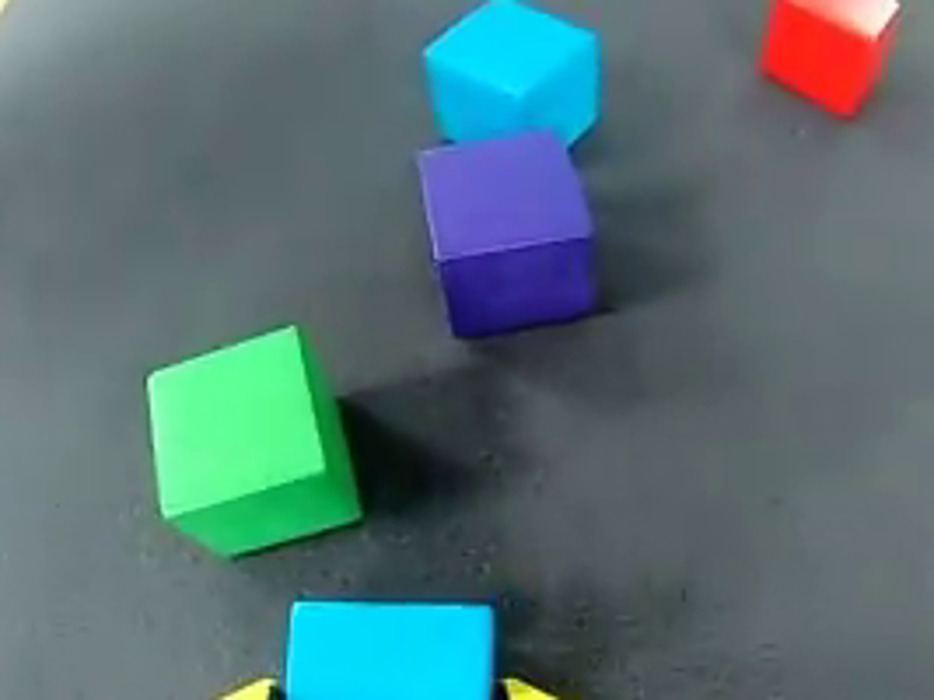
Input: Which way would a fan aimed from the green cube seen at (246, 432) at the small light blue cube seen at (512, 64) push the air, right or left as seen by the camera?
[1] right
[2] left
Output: 1
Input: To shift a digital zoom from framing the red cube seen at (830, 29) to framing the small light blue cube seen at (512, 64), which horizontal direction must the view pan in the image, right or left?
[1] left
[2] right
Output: 1
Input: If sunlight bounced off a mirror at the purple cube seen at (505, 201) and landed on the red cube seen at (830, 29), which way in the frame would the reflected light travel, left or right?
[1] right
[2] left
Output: 1
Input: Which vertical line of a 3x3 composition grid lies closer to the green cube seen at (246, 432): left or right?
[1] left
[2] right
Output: 1
